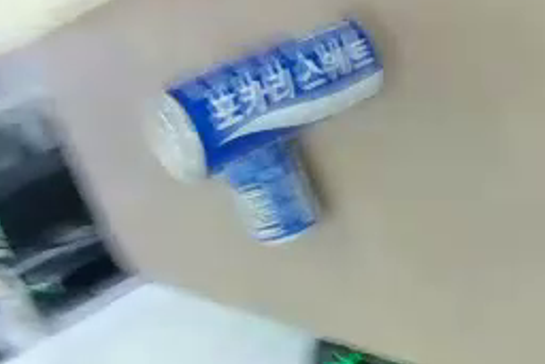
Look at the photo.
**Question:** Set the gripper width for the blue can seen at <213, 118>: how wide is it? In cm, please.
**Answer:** roughly 4.5 cm

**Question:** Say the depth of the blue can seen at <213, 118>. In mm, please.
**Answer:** roughly 382 mm

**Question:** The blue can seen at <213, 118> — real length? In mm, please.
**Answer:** roughly 140 mm

